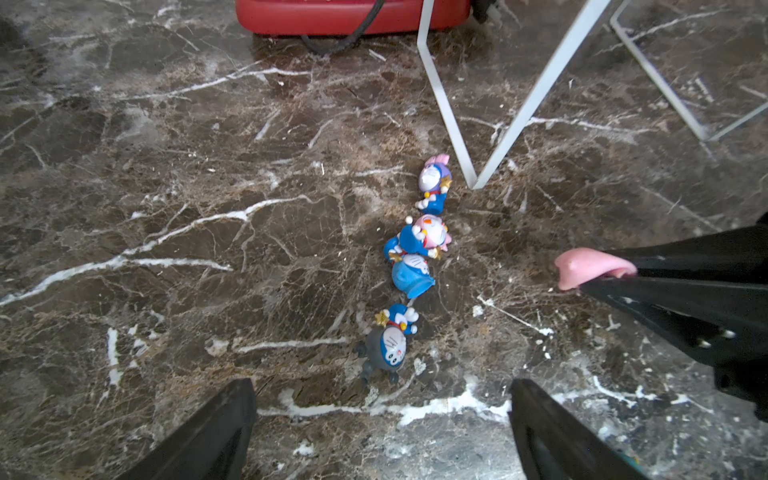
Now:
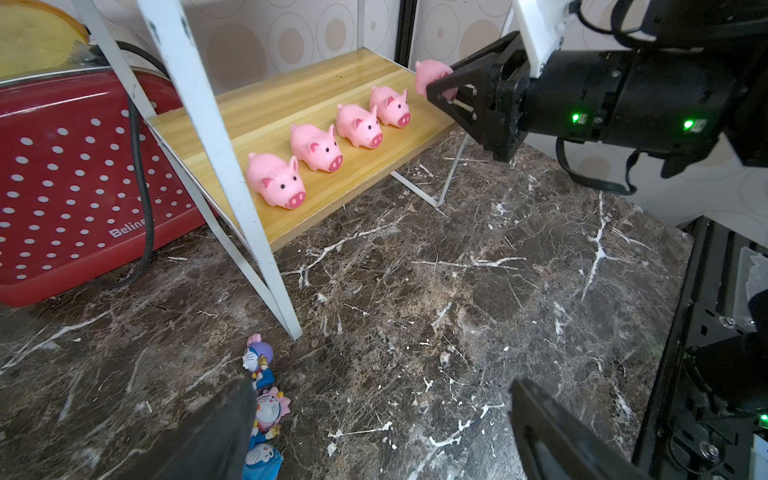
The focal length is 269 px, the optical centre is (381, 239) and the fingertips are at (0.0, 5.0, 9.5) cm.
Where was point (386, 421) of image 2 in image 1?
[546, 326]
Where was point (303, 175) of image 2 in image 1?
out of view
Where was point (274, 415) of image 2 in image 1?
[440, 239]
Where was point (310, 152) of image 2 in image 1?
out of view
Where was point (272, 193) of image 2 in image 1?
out of view
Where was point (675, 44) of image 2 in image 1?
out of view
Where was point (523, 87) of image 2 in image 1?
out of view
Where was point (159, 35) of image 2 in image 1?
out of view
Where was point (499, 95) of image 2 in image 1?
out of view
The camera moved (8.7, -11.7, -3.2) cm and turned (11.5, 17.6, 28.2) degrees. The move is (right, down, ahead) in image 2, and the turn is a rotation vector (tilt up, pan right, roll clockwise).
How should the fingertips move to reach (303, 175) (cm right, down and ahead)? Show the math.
In image 1: out of view, so can't triangulate
Depth ≈ 23.1 cm
Right of the camera ≈ -6.7 cm
Down from the camera ≈ -5.1 cm
Offset = (right, down, depth) − fingertips = (-6.7, -5.1, 23.1) − (0.0, 5.0, 9.5) = (-6.7, -10.1, 13.6) cm
Would closing now pinch that exact spot? no
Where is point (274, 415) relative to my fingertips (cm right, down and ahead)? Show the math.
In image 1: (440, 239)
Lens distortion: small, but non-square pixels can throw off triangulation
Depth ≈ 24.8 cm
Right of the camera ≈ -9.8 cm
Down from the camera ≈ 15.2 cm
Offset = (right, down, depth) − fingertips = (-9.8, 15.2, 24.8) − (0.0, 5.0, 9.5) = (-9.8, 10.2, 15.3) cm
Would closing now pinch that exact spot? no
